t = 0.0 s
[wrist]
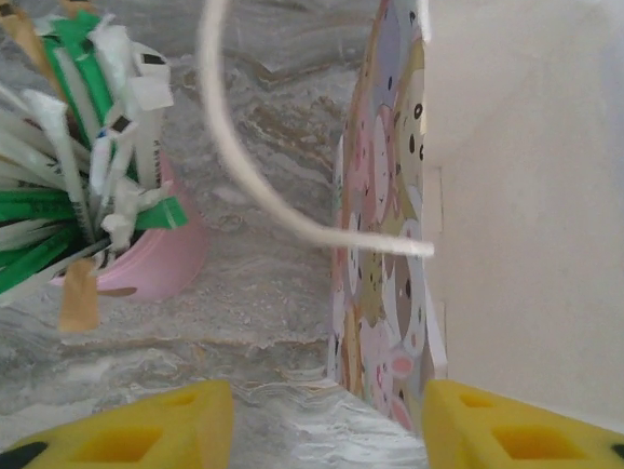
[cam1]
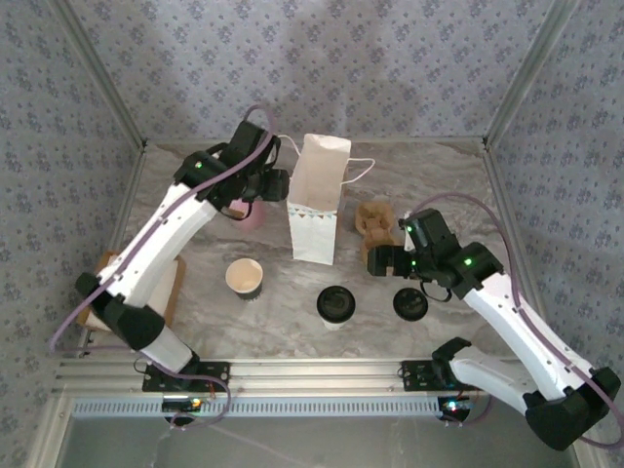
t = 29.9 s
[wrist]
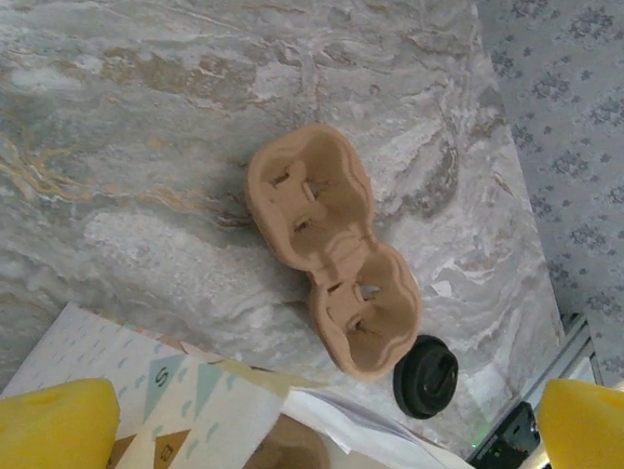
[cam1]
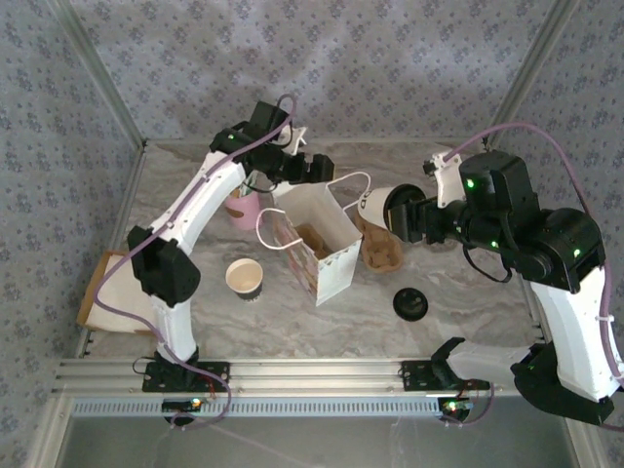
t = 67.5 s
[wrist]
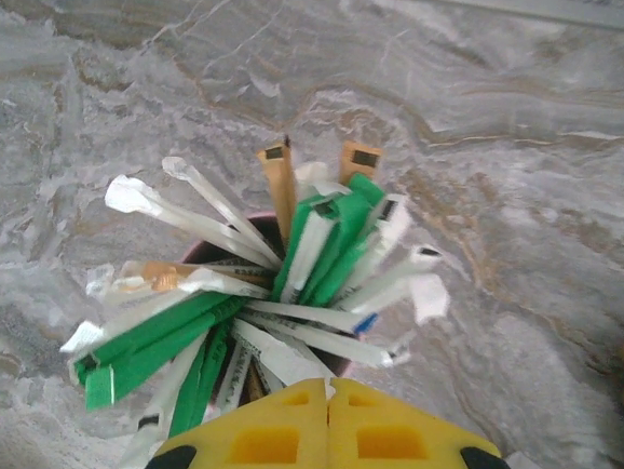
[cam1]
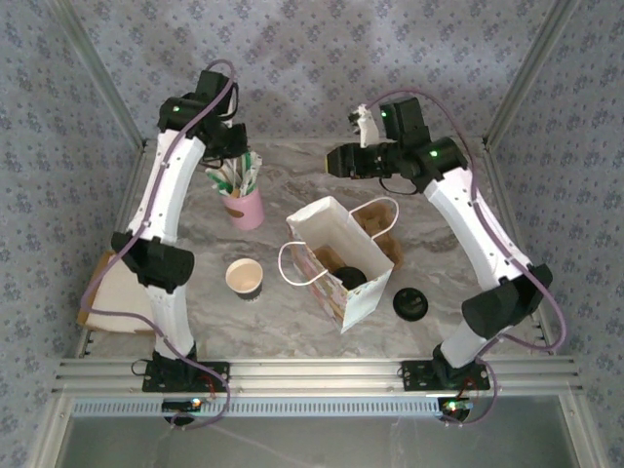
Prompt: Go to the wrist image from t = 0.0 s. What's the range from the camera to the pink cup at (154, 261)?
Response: about 10.7 in

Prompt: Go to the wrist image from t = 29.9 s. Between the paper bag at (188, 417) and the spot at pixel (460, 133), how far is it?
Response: about 19.4 in

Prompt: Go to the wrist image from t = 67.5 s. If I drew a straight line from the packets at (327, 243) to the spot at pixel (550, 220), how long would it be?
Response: about 12.2 in

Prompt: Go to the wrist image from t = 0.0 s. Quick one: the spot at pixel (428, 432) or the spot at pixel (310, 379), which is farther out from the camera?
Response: the spot at pixel (310, 379)

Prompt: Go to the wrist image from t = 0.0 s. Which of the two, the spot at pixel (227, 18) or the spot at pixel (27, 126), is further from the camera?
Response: the spot at pixel (227, 18)

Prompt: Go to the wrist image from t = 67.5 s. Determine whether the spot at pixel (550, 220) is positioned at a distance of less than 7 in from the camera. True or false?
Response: false

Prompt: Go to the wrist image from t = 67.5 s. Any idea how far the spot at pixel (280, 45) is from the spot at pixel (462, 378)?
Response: about 13.5 in

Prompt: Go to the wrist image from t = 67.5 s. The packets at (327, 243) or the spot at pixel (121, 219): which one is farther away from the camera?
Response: the spot at pixel (121, 219)

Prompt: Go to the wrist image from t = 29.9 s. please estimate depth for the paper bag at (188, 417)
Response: about 4.7 in

